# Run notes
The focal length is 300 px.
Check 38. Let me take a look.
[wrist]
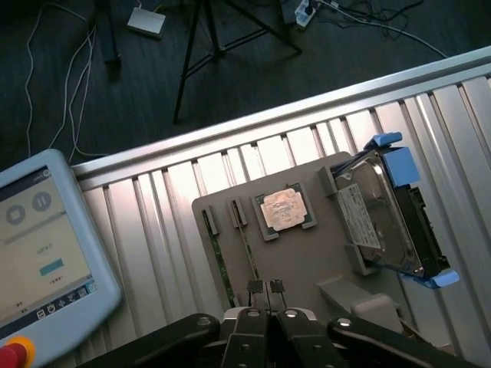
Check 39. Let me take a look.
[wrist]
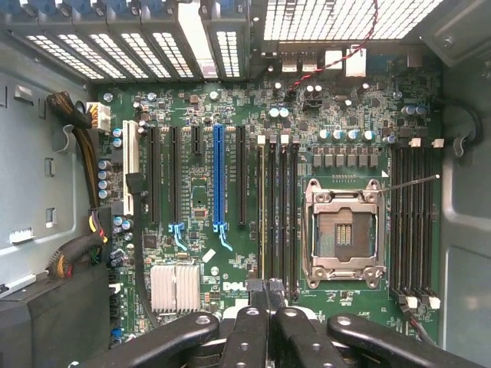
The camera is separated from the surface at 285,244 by 0.3 m.
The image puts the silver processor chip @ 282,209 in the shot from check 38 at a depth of 0.4 m.
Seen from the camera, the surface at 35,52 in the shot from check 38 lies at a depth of 1.4 m.
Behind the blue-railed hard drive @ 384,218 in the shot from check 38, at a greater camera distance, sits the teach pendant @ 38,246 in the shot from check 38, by 0.1 m.
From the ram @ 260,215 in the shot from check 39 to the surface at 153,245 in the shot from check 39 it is 0.1 m.
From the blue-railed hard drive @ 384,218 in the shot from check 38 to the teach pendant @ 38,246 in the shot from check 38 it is 0.4 m.
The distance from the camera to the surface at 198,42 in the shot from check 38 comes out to 1.3 m.
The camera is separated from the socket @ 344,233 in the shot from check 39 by 0.3 m.
